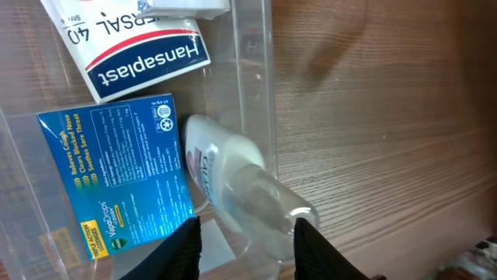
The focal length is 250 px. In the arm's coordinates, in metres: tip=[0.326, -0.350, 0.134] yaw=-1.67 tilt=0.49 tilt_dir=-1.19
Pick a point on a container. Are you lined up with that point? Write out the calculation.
Container: at (223, 90)
Spot straight below the gripper: (205, 178)
Offset right in the picture ≈ 0.042 m
Offset up in the picture ≈ 0.045 m
Picture right, in the arm's axes = (cos(yaw), sin(yaw)) = (cos(-1.67), sin(-1.67)) = (-0.099, -0.995)
Picture up, in the arm's axes = (-sin(yaw), cos(yaw)) = (0.995, -0.099)
Move = offset right × picture right + offset up × picture up = 0.042 × (-0.099, -0.995) + 0.045 × (0.995, -0.099) = (0.041, -0.046) m
New position = tip + move = (0.326, -0.350) + (0.041, -0.046) = (0.367, -0.396) m
Distance to move = √(0.041² + (-0.046)²) = 0.062 m
Lined up (within 0.02 m)? 0.062 ≥ 0.02, so no
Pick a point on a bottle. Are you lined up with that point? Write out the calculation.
Bottle: at (220, 155)
Spot straight below the gripper: (205, 178)
Offset right in the picture ≈ 0.007 m
Offset up in the picture ≈ 0.015 m
Picture right, in the arm's axes = (cos(yaw), sin(yaw)) = (cos(-1.67), sin(-1.67)) = (-0.099, -0.995)
Picture up, in the arm's axes = (-sin(yaw), cos(yaw)) = (0.995, -0.099)
Move = offset right × picture right + offset up × picture up = 0.007 × (-0.099, -0.995) + 0.015 × (0.995, -0.099) = (0.014, -0.008) m
New position = tip + move = (0.326, -0.350) + (0.014, -0.008) = (0.340, -0.358) m
Distance to move = √(0.014² + (-0.008)²) = 0.016 m
Lined up (within 0.02 m)? 0.016 < 0.02, so yes
